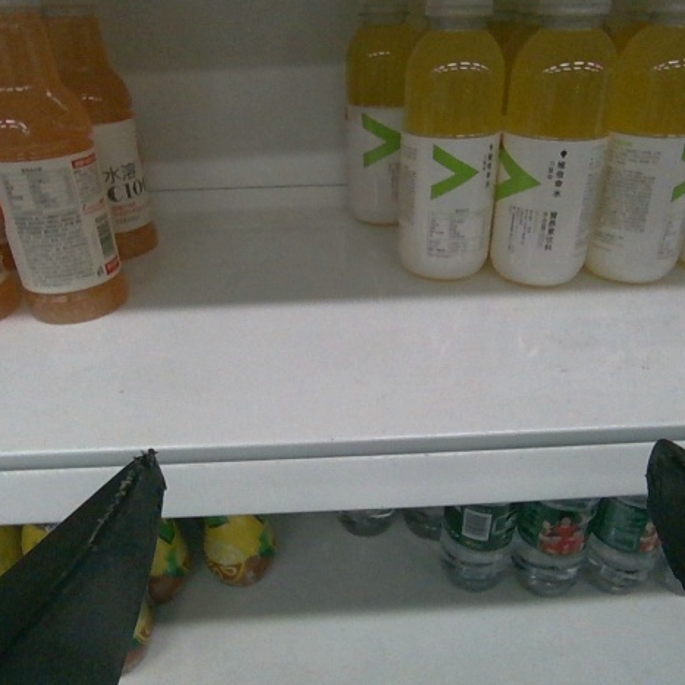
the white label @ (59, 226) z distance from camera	35 cm
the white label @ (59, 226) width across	6 cm
